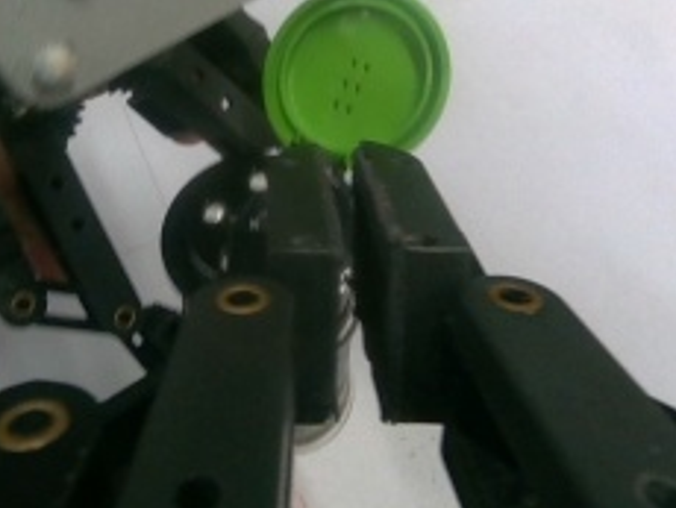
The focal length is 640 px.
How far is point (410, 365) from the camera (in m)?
0.078
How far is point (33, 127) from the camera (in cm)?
14.1
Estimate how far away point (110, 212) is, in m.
0.360
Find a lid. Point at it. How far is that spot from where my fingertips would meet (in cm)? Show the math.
Where the fingertips would meet: at (331, 198), depth ≈ 11.2 cm
Lid: at (360, 80), depth ≈ 14.3 cm
Forward = object depth - fingertip depth = 14.3 - 11.2 = 3.1 cm
Right of the fingertips ≈ 0.9 cm
Down from the fingertips ≈ -2.4 cm
Distance = √(forward² + right² + down²) = √(3.1² + 0.9² + (-2.4)²) = 4.0 cm
